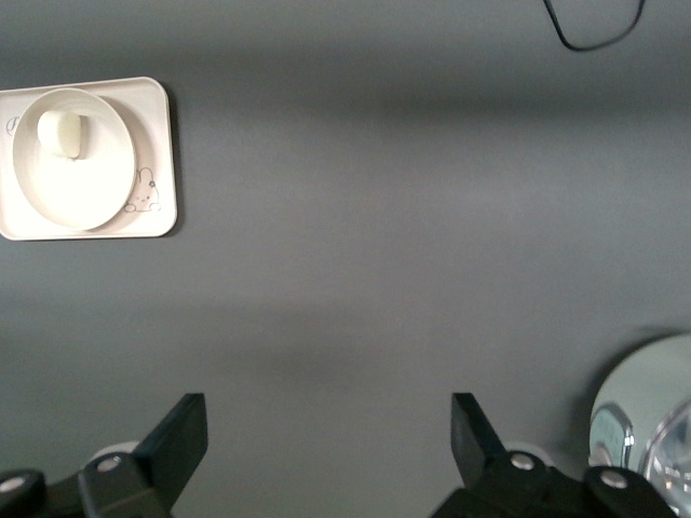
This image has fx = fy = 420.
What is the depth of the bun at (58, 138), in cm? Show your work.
True size ≈ 6.0 cm
Opposite edges: (57, 155), (61, 111)
Apparent size = sqrt((61 - 57)^2 + (155 - 111)^2) = 44 px
Depth = focal length * true size / apparent size = 420 * 6.0 / 44 = 57.3 cm
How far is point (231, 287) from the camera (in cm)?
59.9
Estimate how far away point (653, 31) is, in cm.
47.2
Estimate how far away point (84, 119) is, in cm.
60.0
